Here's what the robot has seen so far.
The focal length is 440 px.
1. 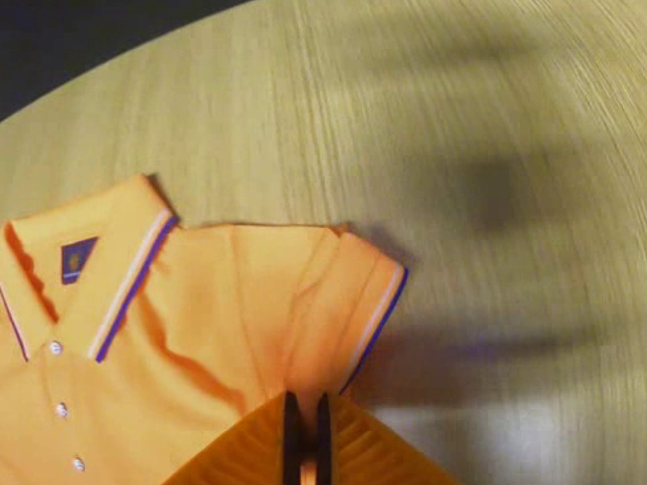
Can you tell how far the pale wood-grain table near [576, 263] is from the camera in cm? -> Roughly 15.8 cm.
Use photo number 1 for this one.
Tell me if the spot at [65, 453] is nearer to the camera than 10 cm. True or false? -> False.
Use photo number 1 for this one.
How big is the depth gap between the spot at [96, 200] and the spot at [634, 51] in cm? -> Roughly 7.2 cm.
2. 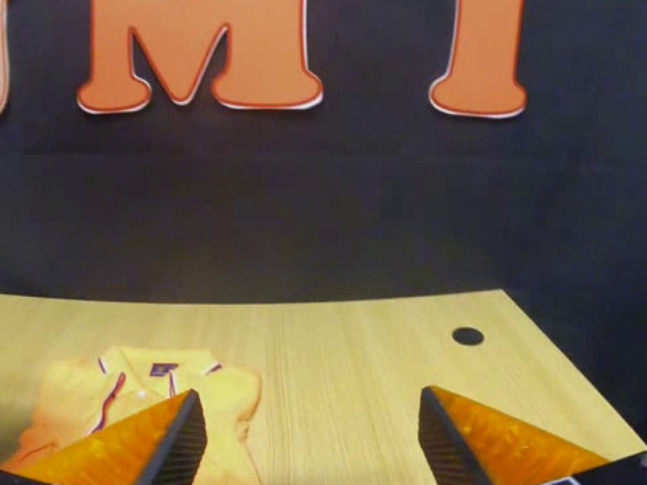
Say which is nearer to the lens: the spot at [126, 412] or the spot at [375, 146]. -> The spot at [126, 412].
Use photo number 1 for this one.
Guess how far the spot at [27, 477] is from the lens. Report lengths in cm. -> Roughly 19.6 cm.
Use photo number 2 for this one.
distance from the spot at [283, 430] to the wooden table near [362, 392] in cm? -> Roughly 12.1 cm.
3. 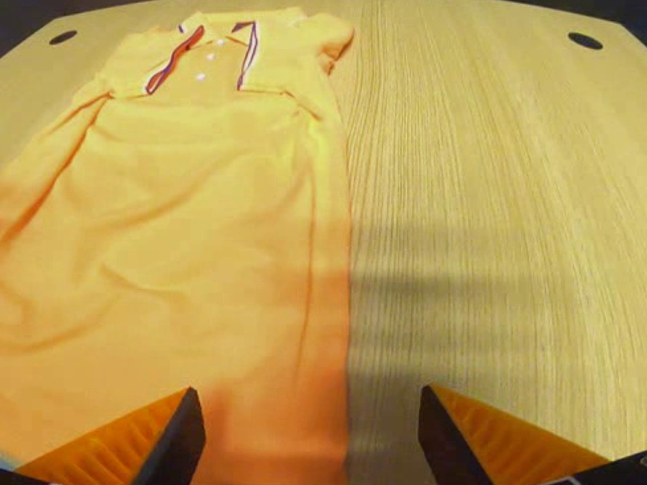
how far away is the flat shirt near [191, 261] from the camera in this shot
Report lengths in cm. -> Roughly 24.6 cm.
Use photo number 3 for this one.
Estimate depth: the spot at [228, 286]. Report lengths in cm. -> Roughly 23.4 cm.
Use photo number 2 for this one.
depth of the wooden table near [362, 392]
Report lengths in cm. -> Roughly 52.4 cm.
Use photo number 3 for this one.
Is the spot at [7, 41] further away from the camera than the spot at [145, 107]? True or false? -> True.
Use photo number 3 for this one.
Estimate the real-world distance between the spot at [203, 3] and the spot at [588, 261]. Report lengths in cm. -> Roughly 67.7 cm.
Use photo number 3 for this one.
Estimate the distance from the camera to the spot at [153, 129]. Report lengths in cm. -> Roughly 33.2 cm.
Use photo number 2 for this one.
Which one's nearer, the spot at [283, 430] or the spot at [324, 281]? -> The spot at [283, 430].
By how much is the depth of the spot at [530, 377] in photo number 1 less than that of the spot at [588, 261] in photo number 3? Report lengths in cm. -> 8.1 cm.
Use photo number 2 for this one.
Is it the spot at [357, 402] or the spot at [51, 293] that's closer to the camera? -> The spot at [357, 402].
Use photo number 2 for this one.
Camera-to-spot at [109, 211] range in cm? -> Roughly 62.0 cm.
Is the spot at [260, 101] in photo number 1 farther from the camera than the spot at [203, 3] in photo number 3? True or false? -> False.
